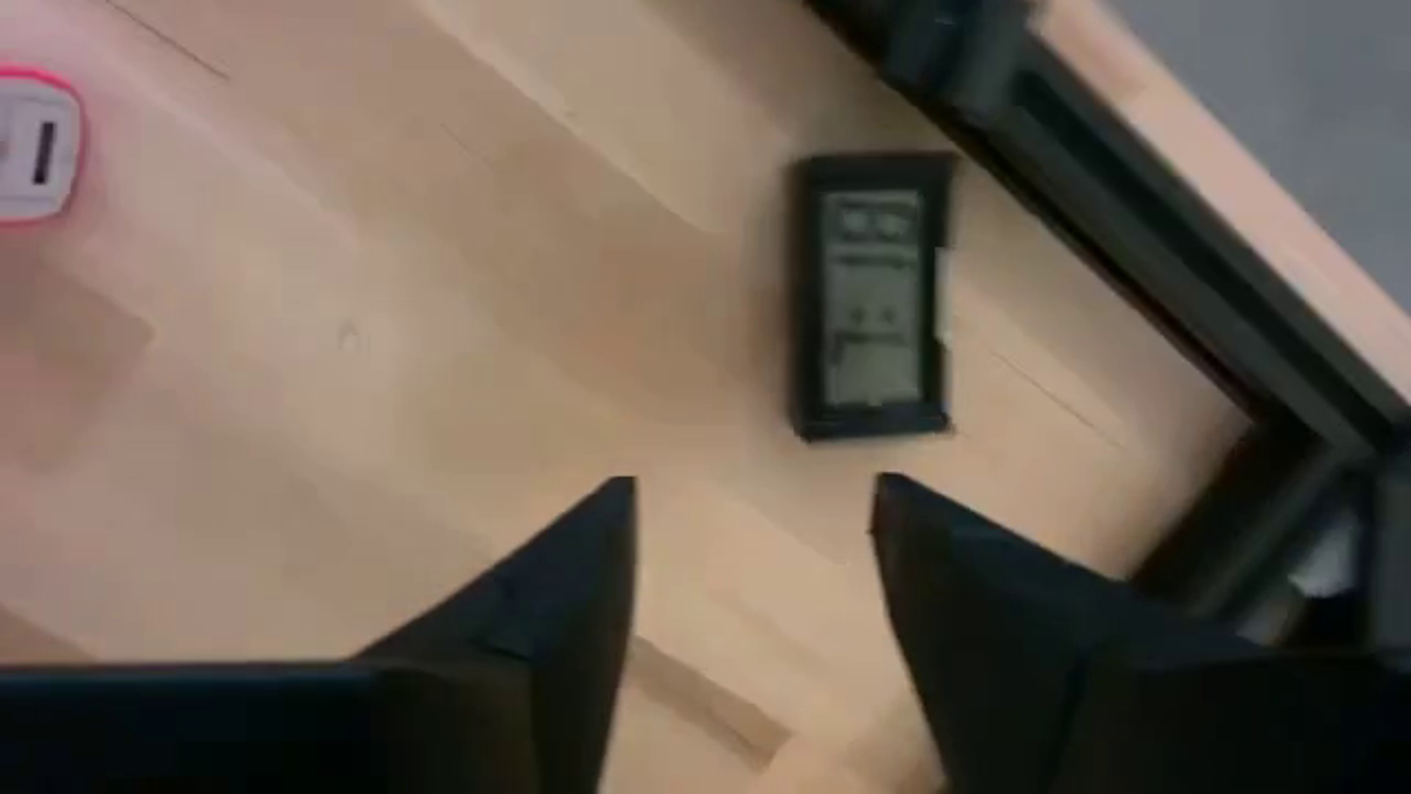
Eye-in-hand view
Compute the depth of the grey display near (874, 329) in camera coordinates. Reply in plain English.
The grey display near (874, 329) is at a depth of 16.5 cm.

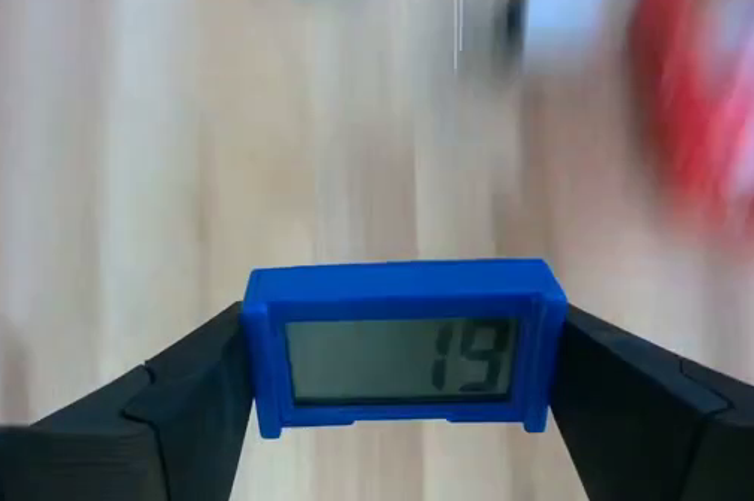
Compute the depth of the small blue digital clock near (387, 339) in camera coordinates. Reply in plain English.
The small blue digital clock near (387, 339) is at a depth of 9.2 cm.

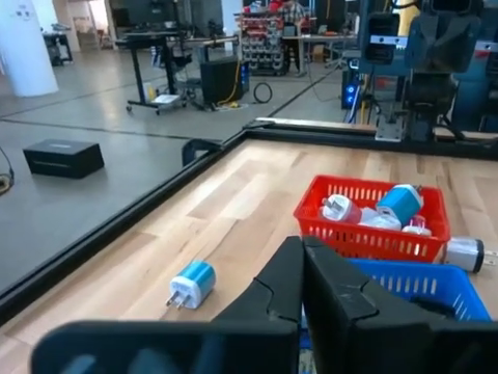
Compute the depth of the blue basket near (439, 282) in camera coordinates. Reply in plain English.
The blue basket near (439, 282) is at a depth of 27.5 cm.

